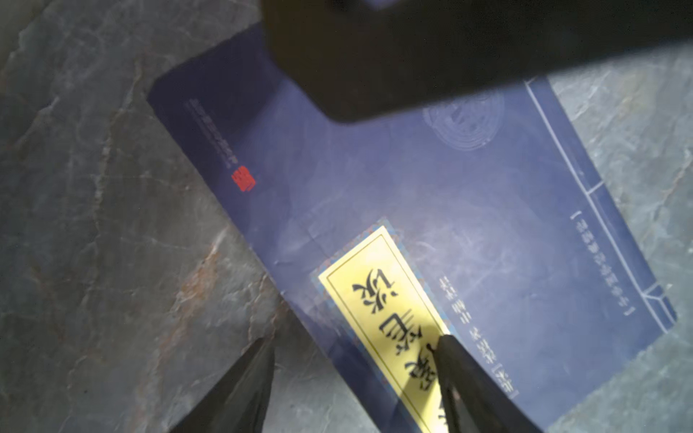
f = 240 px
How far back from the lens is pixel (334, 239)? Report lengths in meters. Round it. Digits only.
0.09
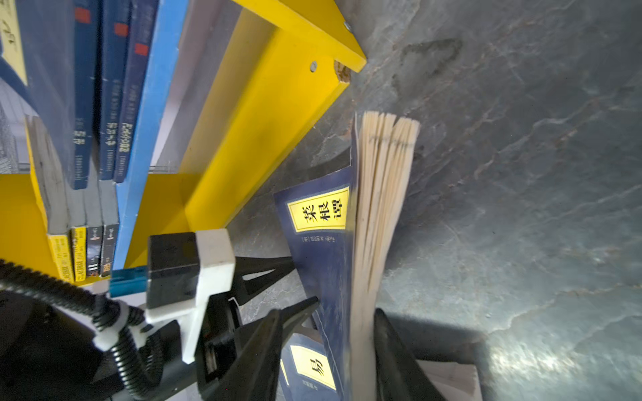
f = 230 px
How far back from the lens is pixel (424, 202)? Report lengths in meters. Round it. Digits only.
0.17
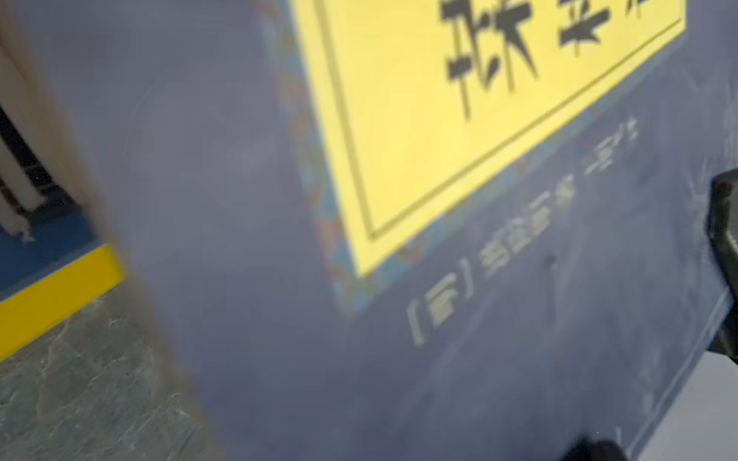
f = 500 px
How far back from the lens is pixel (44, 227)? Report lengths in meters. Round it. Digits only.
0.16
